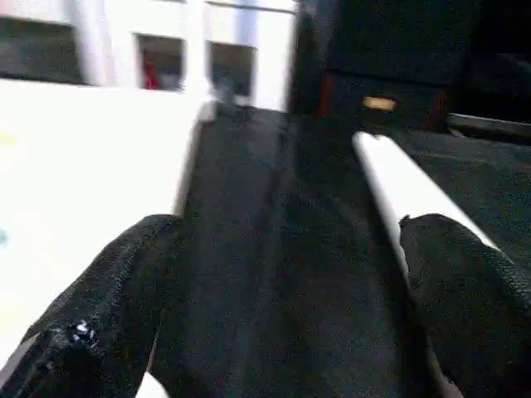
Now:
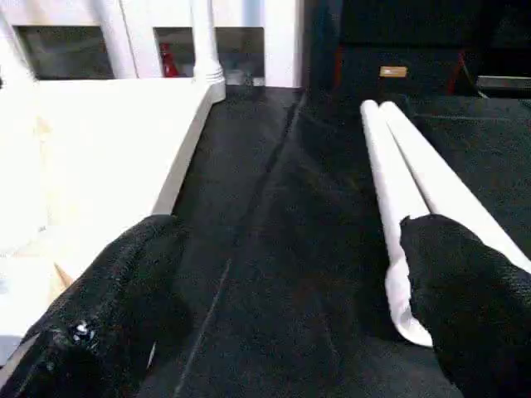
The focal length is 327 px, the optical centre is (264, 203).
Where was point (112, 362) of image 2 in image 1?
on the gripper
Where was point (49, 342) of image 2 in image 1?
on the gripper
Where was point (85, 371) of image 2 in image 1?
on the gripper
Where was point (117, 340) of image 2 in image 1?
on the gripper
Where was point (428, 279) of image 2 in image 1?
on the gripper
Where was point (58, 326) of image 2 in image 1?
on the gripper
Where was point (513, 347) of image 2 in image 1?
on the gripper
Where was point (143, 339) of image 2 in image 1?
on the gripper
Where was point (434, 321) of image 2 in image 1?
on the gripper
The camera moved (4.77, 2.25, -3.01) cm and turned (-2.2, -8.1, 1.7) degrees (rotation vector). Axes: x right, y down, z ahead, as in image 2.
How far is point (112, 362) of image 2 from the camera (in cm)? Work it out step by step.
In image 1: it moves with the camera, so can't triangulate
Depth ≈ 6.2 cm
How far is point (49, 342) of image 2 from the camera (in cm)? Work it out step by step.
In image 1: it moves with the camera, so can't triangulate
Depth ≈ 5.4 cm
